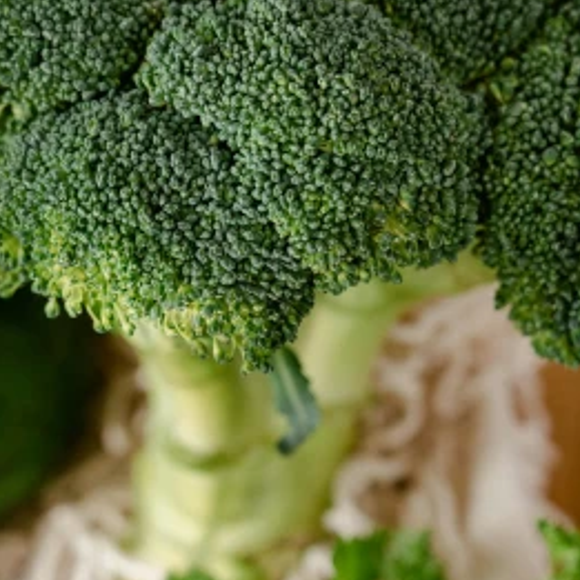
How far from the camera would you say the pale green broccoli stem is? Answer in a sentence.
=> The distance from the camera to the pale green broccoli stem is 43.8cm.
Camera-to-green vegetable located at x=292, y=92 range? Answer in a sentence.
=> The green vegetable located at x=292, y=92 sits 36.0cm from the camera.
Distance from the green vegetable located at x=292, y=92 to the pale green broccoli stem located at x=241, y=430? Answer in a sentence.
=> The actual distance between the pale green broccoli stem located at x=241, y=430 and the green vegetable located at x=292, y=92 is close to 9.2cm.
What distance is the spot at x=234, y=178 from the camera at? Answer in a sentence.
=> The spot at x=234, y=178 is at a depth of 36.4cm.
So how far away from us is the spot at x=43, y=414 in this picture? Answer in a sentence.
=> From the lens, the spot at x=43, y=414 is about 47.9cm away.
Tell me which of the spot at x=198, y=554 and the spot at x=387, y=90 sits nearer to the lens. Answer in a sentence.
=> Out of the spot at x=198, y=554 and the spot at x=387, y=90, closest to the camera is the spot at x=387, y=90.
How far apart, point to point, are the spot at x=234, y=178 and the spot at x=43, y=414? Answer in a sentence.
=> The real-world distance between the spot at x=234, y=178 and the spot at x=43, y=414 is approximately 12.5cm.
